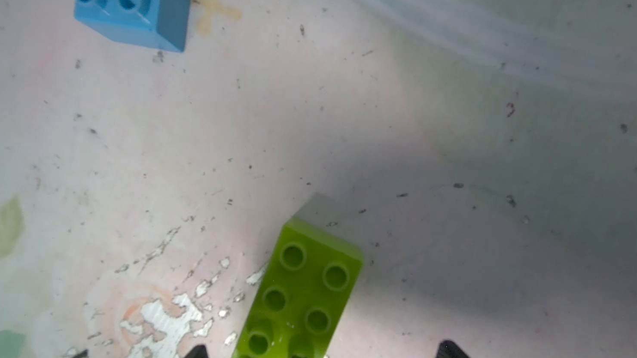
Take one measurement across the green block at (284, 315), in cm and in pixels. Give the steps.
True size ≈ 3.0 cm
Edge pixels: (253, 303), (332, 335)
Size in the image = √((332 − 253)² + (335 − 303)²) = 85 px
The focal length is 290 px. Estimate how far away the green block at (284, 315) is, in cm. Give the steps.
Depth = focal length × true size ÷ size in the image = 290 × 3.0 ÷ 85 = 10.2 cm
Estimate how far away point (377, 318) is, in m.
0.123
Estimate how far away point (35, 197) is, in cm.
13.1
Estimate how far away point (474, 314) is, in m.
0.120
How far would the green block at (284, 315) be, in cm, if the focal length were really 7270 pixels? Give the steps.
Depth = focal length × true size ÷ size in the image = 7270 × 3.0 ÷ 85 = 256.6 cm
